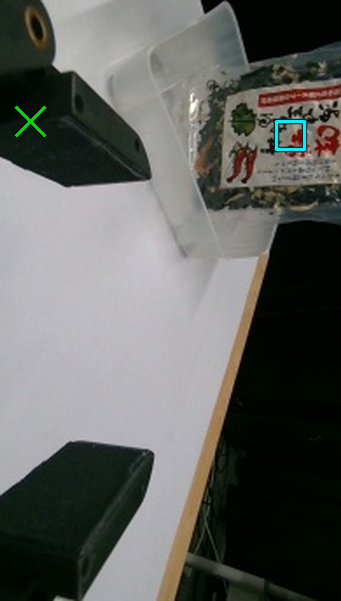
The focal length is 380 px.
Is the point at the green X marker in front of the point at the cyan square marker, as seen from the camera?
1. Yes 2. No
1

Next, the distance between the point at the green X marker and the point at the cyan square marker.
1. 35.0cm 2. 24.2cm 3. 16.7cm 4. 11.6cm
1

